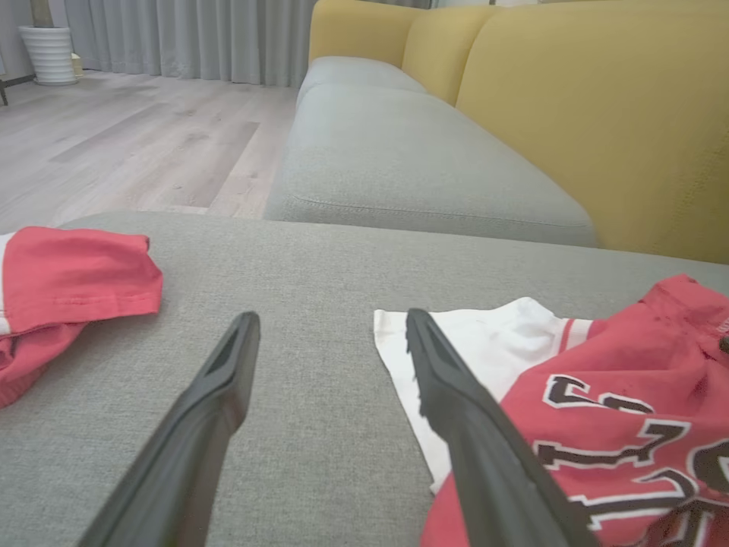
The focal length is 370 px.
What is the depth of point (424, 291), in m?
0.313
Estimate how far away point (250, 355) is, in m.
0.093
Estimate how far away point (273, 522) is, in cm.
16.7
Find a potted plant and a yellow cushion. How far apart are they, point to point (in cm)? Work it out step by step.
Potted plant: at (45, 39), depth ≈ 243.8 cm
Yellow cushion: at (649, 96), depth ≈ 58.0 cm
Gap in the image plane ≈ 286.5 cm
Depth gap = 243.8 − 58.0 = 185.8 cm
Straight-line distance = √(gap in the image plane² + depth gap²) = √(286.5² + 185.8²) = 341.5 cm
